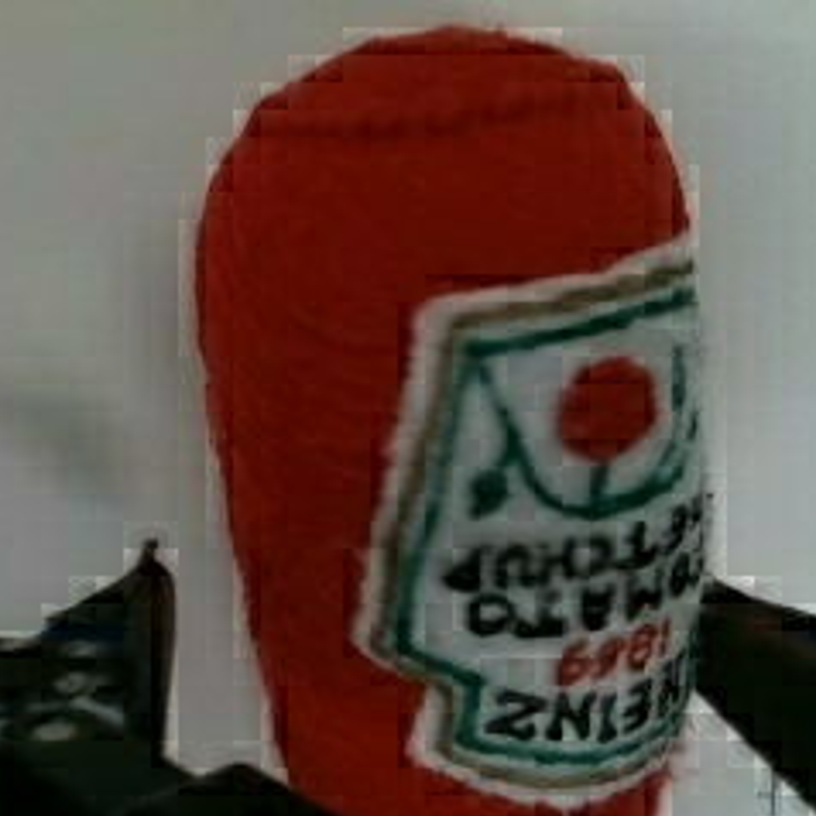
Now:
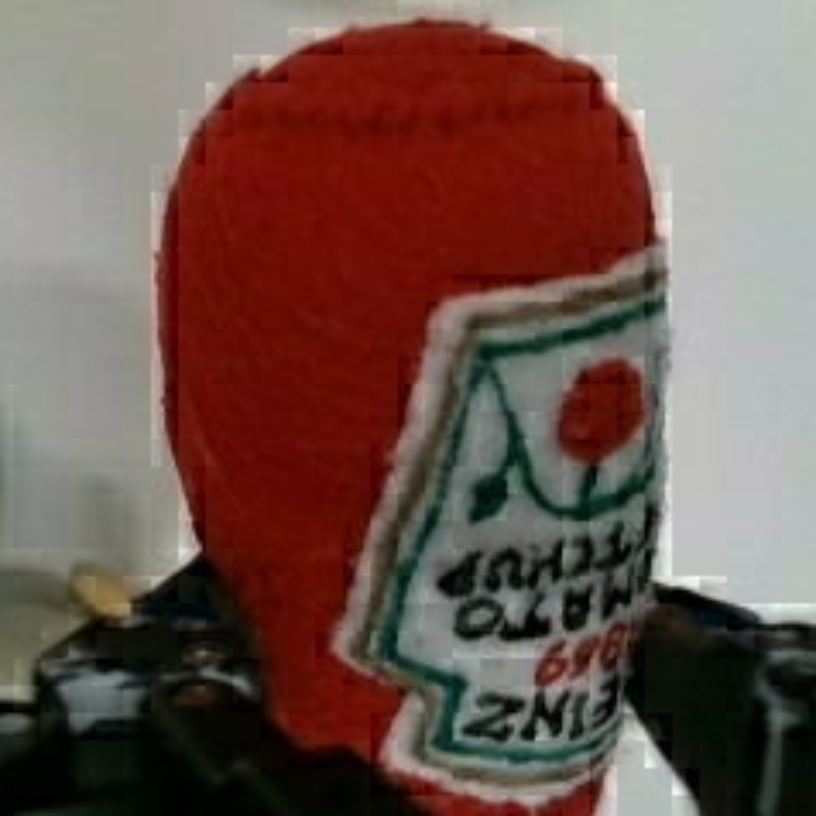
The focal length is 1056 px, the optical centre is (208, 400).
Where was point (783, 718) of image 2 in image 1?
on the gripper
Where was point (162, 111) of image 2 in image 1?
out of view
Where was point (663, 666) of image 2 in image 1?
on the gripper
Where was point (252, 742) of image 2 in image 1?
on the gripper
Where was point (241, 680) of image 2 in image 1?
on the gripper
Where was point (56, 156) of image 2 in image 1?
out of view
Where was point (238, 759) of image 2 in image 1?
on the gripper
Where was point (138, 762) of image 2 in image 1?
on the gripper
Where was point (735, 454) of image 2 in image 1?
out of view
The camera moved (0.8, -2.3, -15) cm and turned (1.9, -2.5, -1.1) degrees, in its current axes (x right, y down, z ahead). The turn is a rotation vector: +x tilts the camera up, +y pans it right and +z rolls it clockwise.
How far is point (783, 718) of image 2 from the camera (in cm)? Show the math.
Same point in image 1: it moves with the camera, so can't triangulate
Depth ≈ 11.5 cm
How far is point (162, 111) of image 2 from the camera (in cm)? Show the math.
Same point in image 1: out of view, so can't triangulate
Depth ≈ 30.8 cm
